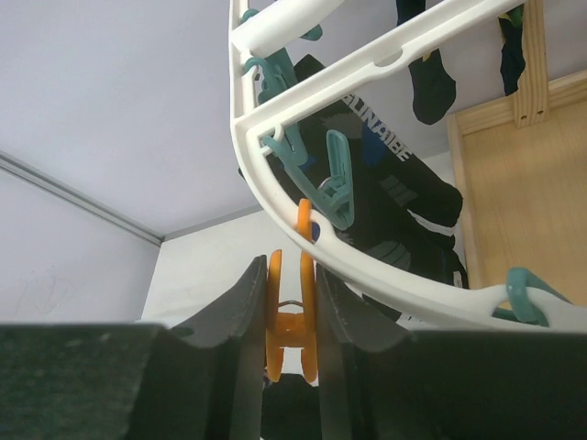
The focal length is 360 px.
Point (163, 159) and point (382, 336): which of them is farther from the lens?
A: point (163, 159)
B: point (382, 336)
A
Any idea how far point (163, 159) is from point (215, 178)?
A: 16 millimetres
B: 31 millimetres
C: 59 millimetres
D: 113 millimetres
D
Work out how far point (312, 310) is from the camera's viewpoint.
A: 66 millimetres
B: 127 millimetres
B
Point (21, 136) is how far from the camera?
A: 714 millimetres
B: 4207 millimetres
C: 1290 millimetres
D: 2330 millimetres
A
